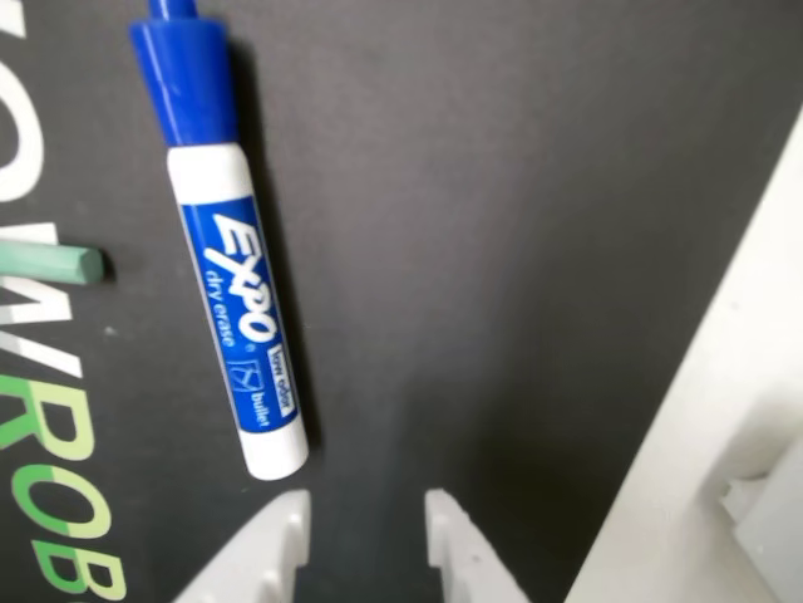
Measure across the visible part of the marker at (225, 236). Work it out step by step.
True size ≈ 1.6 cm
Opposite edges: (190, 246), (260, 227)
Size in pixels = sqrt((260 - 190)^2 + (246 - 227)^2) = 73 px
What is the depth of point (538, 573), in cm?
16.5
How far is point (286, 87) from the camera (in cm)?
10.1
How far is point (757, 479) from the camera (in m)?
0.142
